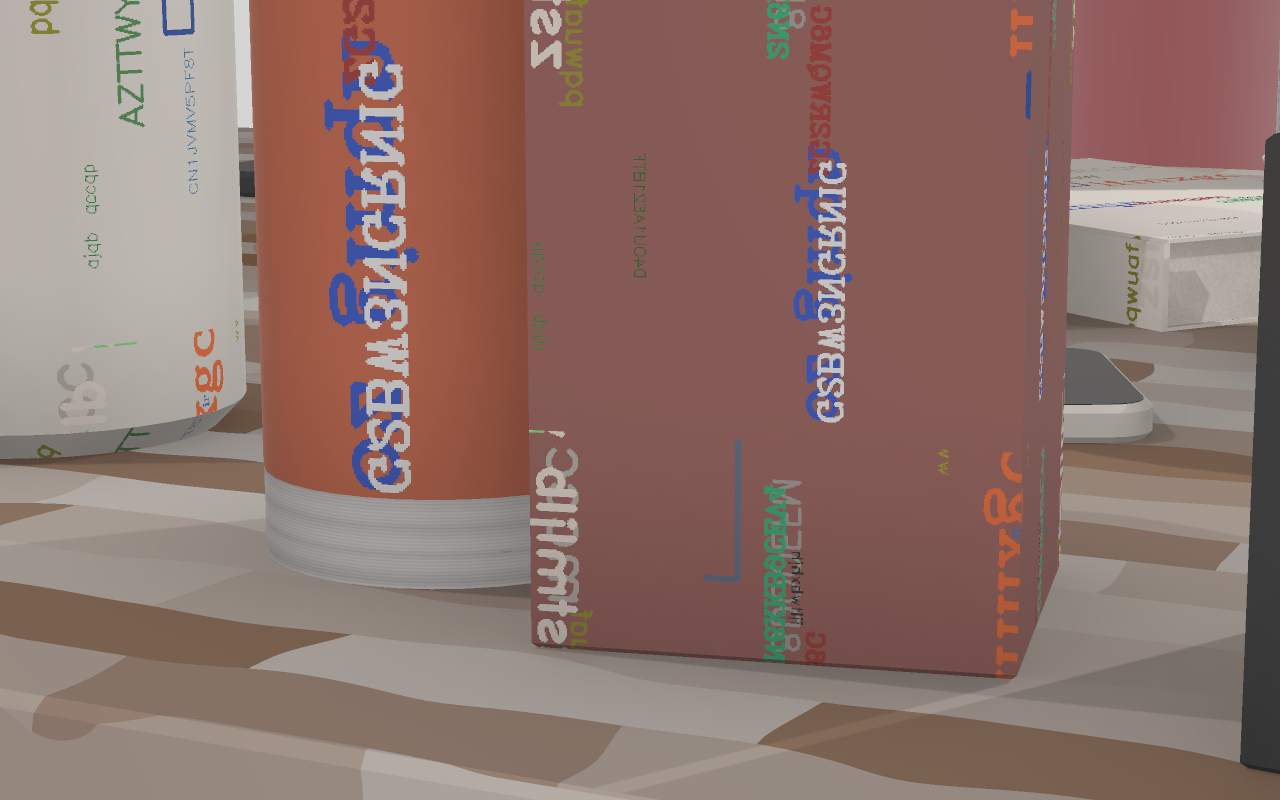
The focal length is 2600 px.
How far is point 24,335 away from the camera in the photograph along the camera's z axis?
517mm

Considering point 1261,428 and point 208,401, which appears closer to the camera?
point 1261,428

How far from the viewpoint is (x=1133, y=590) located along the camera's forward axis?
1.389 feet

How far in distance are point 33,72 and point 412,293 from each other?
0.132 meters

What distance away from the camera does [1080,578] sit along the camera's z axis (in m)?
0.431

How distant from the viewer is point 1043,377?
1.292 ft

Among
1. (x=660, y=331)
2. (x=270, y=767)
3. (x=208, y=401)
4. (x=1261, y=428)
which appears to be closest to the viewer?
(x=1261, y=428)

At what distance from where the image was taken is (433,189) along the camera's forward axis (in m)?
0.413

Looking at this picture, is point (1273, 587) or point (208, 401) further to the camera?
point (208, 401)

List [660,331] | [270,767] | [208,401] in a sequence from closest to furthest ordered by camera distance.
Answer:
[270,767] < [660,331] < [208,401]

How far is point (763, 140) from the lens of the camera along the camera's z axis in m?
0.369

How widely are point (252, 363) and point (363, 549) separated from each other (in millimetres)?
219

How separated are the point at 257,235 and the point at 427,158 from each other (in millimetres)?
43

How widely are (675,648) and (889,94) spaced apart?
0.289 feet

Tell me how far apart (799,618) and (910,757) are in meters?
0.044

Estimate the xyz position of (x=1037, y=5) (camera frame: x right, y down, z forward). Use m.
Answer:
(0.055, -0.055, 0.362)

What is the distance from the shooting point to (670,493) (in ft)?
1.252

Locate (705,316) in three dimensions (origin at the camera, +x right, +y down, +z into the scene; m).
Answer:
(0.009, -0.012, 0.375)

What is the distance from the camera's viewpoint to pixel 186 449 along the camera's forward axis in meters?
0.537

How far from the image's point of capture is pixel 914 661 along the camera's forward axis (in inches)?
14.84

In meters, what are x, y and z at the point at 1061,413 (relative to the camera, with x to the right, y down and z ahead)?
(0.069, 0.002, 0.428)

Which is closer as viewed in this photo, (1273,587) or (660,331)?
(1273,587)

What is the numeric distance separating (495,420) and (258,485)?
0.097 meters
